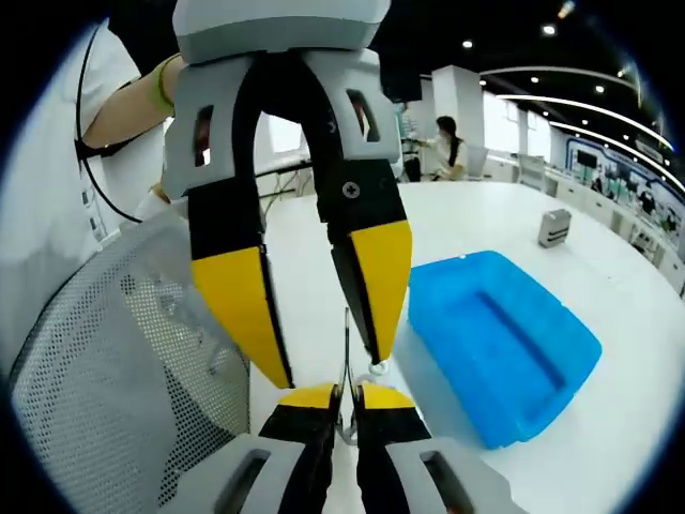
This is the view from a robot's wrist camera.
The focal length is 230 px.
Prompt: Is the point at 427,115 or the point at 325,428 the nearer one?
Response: point at 325,428

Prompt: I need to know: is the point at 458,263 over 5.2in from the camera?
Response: Yes

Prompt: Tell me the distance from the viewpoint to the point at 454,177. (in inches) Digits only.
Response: 73

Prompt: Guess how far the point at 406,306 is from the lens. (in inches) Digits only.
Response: 9

